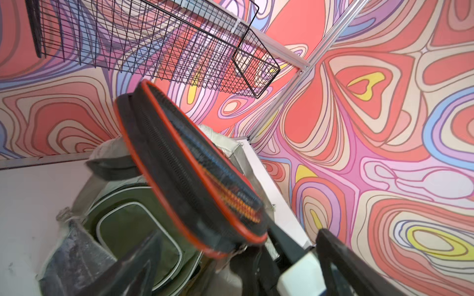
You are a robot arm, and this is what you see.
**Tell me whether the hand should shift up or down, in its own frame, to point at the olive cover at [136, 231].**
down

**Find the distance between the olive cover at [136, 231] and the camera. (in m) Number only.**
0.287

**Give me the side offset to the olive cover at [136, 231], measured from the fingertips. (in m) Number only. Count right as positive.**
-0.176

